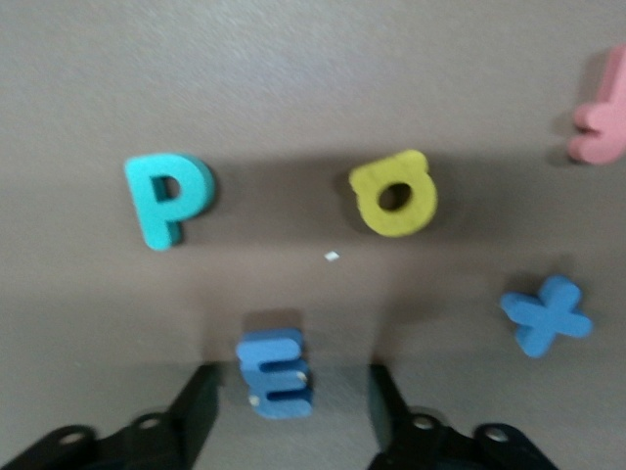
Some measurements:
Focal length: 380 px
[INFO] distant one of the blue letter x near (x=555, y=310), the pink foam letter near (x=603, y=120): The blue letter x
